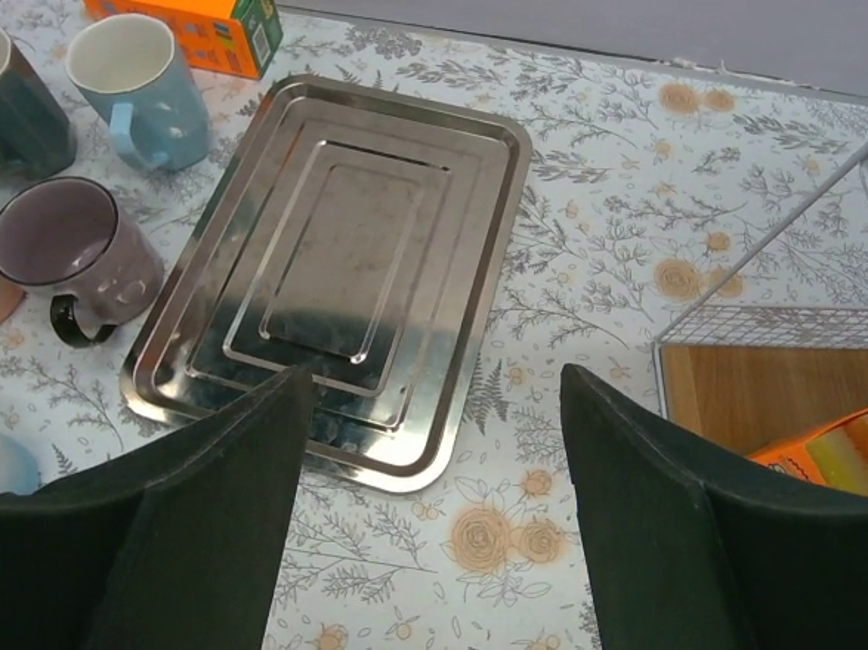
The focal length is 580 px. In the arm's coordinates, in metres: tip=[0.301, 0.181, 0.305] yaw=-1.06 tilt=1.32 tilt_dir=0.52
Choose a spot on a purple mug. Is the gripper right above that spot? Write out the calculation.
Purple mug: at (62, 240)
Where the gripper would land: (441, 505)
Error right in the image ≈ -0.300 m
Error up in the image ≈ 0.191 m
Image right, in the arm's axes = (cos(yaw), sin(yaw)) = (cos(-1.06), sin(-1.06)) = (0.489, -0.872)
Image up, in the arm's axes = (-sin(yaw), cos(yaw)) = (0.872, 0.489)
Move = error right × image right + error up × image up = -0.300 × (0.489, -0.872) + 0.191 × (0.872, 0.489) = (0.020, 0.355) m
New position = tip + move = (0.301, 0.181) + (0.020, 0.355) = (0.321, 0.536) m
Distance to move = √(0.020² + 0.355²) = 0.356 m
Lined up (within 0.02 m)? 0.356 ≥ 0.02, so no
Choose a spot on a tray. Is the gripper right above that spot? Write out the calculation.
Tray: at (345, 250)
Where the gripper would land: (441, 505)
Error right in the image ≈ -0.083 m
Error up in the image ≈ 0.206 m
Image right, in the arm's axes = (cos(yaw), sin(yaw)) = (cos(-1.06), sin(-1.06)) = (0.489, -0.872)
Image up, in the arm's axes = (-sin(yaw), cos(yaw)) = (0.872, 0.489)
Move = error right × image right + error up × image up = -0.083 × (0.489, -0.872) + 0.206 × (0.872, 0.489) = (0.139, 0.173) m
New position = tip + move = (0.301, 0.181) + (0.139, 0.173) = (0.440, 0.354) m
Distance to move = √(0.139² + 0.173²) = 0.222 m
Lined up (within 0.02 m)? 0.222 ≥ 0.02, so no
